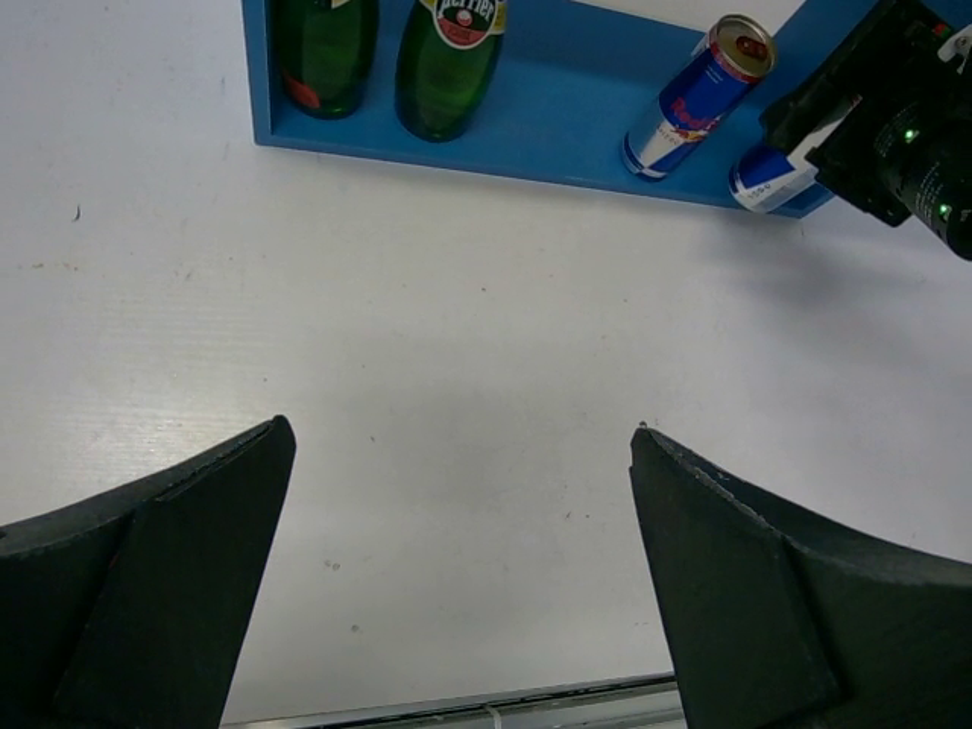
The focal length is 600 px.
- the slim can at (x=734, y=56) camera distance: 0.395 meters
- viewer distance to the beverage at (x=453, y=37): 0.366 meters
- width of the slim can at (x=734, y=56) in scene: 0.045 meters
